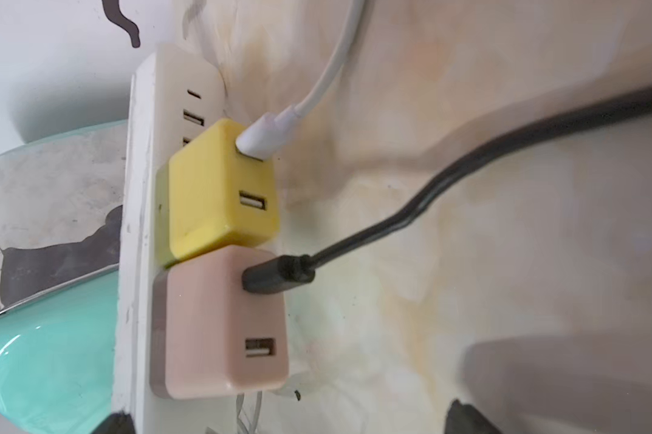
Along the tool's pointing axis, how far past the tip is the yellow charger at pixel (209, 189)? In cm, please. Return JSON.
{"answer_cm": 5.0}
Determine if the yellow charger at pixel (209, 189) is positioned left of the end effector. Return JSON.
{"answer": true}
